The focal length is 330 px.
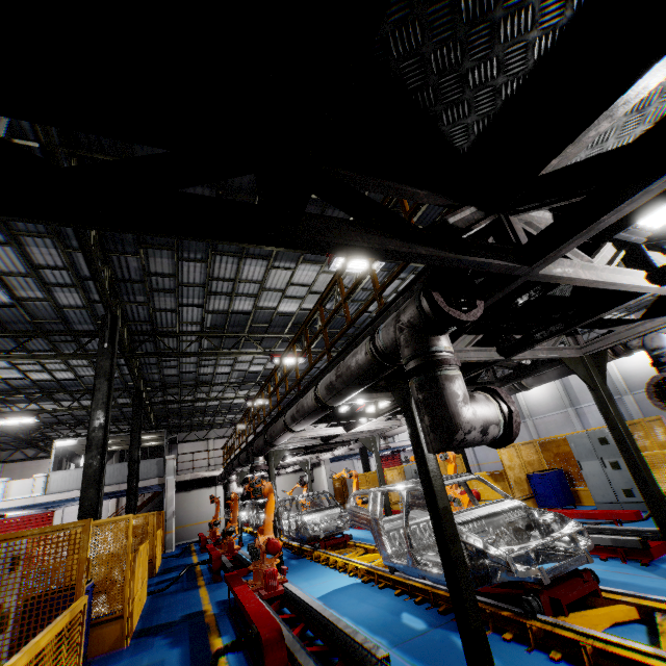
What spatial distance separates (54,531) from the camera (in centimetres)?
377

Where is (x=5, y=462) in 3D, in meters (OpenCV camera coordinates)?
(-27.03, 10.70, 27.50)

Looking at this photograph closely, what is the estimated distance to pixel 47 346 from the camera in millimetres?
13758

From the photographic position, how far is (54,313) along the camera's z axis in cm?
1182

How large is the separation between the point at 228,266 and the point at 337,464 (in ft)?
105

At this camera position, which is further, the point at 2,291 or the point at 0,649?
the point at 2,291

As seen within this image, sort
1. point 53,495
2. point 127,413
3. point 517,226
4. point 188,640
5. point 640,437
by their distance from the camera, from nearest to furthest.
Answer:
point 517,226
point 188,640
point 640,437
point 53,495
point 127,413

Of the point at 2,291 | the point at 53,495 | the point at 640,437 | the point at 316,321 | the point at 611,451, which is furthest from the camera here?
the point at 53,495

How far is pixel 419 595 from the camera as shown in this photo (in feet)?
19.2

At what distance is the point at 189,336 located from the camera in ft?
49.8

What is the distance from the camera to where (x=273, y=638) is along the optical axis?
4086 millimetres

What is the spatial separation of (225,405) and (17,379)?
13415mm

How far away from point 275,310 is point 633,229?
12.2 meters

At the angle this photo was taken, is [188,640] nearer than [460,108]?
No

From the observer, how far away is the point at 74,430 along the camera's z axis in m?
26.1

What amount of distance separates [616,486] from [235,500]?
1299 centimetres

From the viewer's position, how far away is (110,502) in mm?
28797

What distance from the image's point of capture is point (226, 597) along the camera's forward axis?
8.23m

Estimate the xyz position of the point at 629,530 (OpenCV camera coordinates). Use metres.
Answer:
(5.70, 3.80, 6.41)

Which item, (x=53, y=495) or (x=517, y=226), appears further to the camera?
(x=53, y=495)

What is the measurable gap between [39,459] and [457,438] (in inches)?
1488

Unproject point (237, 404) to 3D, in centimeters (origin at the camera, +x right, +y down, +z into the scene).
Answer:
(-789, 590, 2758)

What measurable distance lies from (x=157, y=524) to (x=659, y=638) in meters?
19.2
